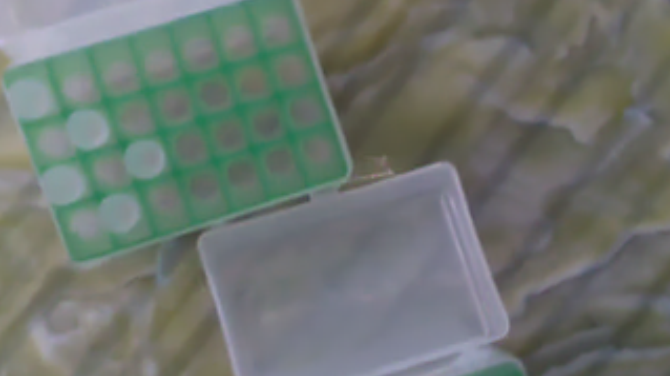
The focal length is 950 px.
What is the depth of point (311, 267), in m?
0.534
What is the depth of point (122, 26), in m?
0.384
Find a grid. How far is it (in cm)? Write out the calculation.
Position in the image: (175, 116)
Edge pixels: (38, 169), (323, 81)
Size in pixels = sqrt((323 - 38)^2 + (169 - 81)^2) = 298 px
Real size: about 12.0 cm
Depth = focal length * real size / size in pixels = 950 * 12.0 / 298 = 38.3 cm
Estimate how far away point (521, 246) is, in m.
0.554
